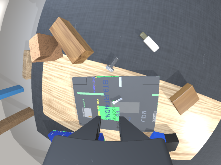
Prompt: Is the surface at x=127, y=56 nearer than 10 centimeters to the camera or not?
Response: nope

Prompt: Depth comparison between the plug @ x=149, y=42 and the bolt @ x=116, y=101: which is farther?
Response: My answer is the bolt.

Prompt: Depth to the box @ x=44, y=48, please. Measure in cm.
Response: Around 19.9 centimeters.

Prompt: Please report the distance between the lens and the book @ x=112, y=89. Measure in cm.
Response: I'd estimate 23.4 centimeters.

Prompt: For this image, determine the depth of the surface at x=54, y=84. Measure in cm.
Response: Close to 29.3 centimeters.

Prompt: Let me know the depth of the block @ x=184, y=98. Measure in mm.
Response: That's 182 millimeters.

